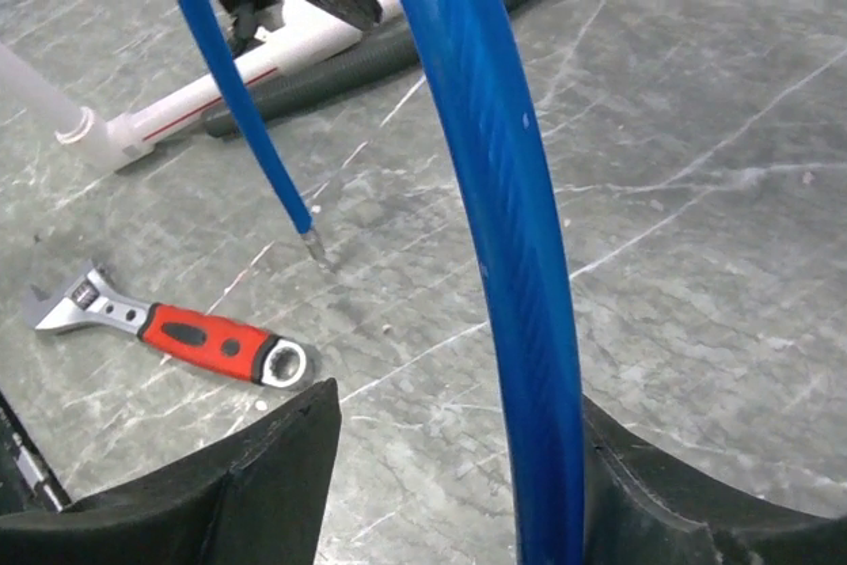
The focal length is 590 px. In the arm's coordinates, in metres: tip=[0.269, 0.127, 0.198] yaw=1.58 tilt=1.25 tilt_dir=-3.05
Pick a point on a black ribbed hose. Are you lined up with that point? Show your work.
Black ribbed hose: at (384, 55)
Going straight down, the gripper lands at: (541, 481)
Offset right in the picture ≈ -0.098 m
Offset up in the picture ≈ 0.306 m
Picture right, in the arm's axes = (cos(yaw), sin(yaw)) = (cos(1.58), sin(1.58)) = (-0.009, 1.000)
Picture up, in the arm's axes = (-sin(yaw), cos(yaw)) = (-1.000, -0.009)
Move = offset right · picture right + offset up · picture up = -0.098 · (-0.009, 1.000) + 0.306 · (-1.000, -0.009) = (-0.305, -0.101) m
Goal = tip + move = (0.269, 0.127) + (-0.305, -0.101) = (-0.036, 0.026) m
Length of the move = √((-0.305)² + (-0.101)²) = 0.321 m
Lined up (within 0.02 m)? 0.321 ≥ 0.02, so no
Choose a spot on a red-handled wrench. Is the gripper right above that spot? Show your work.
Red-handled wrench: at (228, 347)
Going straight down, the gripper lands at: (541, 481)
Offset right in the picture ≈ -0.196 m
Offset up in the picture ≈ 0.088 m
Picture right, in the arm's axes = (cos(yaw), sin(yaw)) = (cos(1.58), sin(1.58)) = (-0.009, 1.000)
Picture up, in the arm's axes = (-sin(yaw), cos(yaw)) = (-1.000, -0.009)
Move = offset right · picture right + offset up · picture up = -0.196 · (-0.009, 1.000) + 0.088 · (-1.000, -0.009) = (-0.086, -0.197) m
Goal = tip + move = (0.269, 0.127) + (-0.086, -0.197) = (0.183, -0.070) m
Length of the move = √((-0.086)² + (-0.197)²) = 0.215 m
Lined up (within 0.02 m)? 0.215 ≥ 0.02, so no
